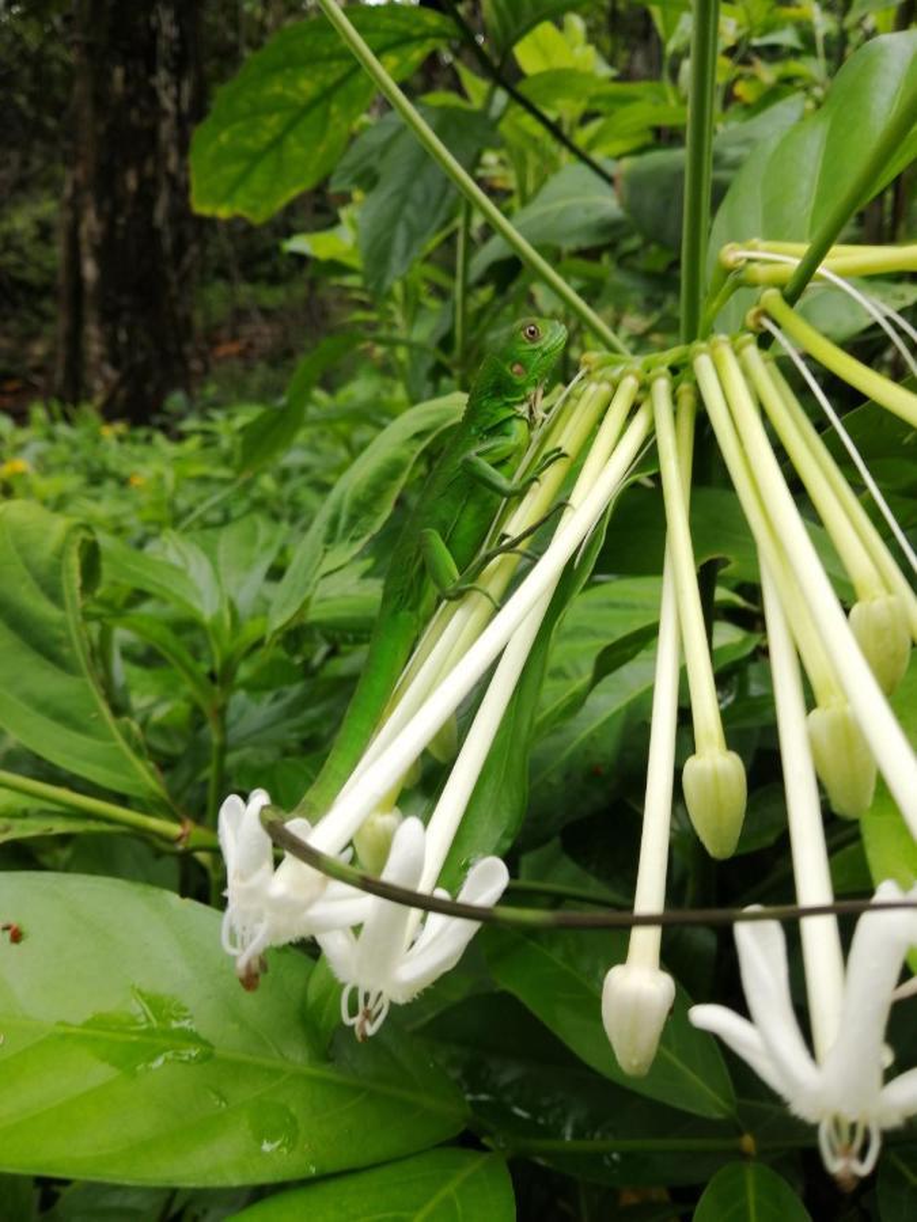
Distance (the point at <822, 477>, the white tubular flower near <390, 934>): 6in
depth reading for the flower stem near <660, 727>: 14in
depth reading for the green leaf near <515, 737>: 14in
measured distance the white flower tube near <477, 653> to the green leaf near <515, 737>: 1in
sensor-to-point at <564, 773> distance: 20in
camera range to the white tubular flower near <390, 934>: 12in
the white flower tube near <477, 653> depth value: 14in
